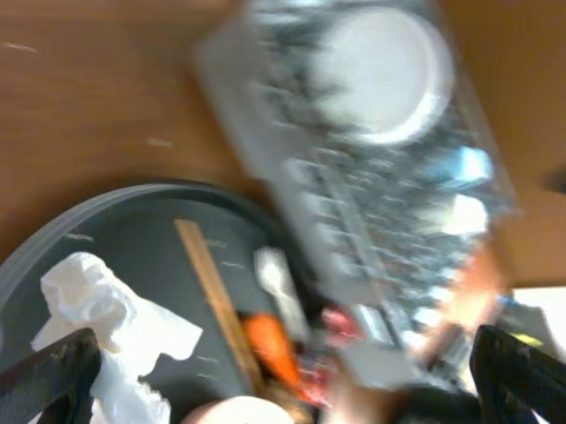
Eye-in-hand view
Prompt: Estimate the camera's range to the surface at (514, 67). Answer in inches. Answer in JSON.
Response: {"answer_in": 30.9}

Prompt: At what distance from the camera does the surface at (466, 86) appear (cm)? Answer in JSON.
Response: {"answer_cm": 82.5}

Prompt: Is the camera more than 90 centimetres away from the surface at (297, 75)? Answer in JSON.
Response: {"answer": false}

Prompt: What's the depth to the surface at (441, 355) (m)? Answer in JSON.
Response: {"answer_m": 0.668}

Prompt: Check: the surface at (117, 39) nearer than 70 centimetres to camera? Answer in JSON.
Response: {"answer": true}

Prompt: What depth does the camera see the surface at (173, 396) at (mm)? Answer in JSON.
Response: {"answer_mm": 349}

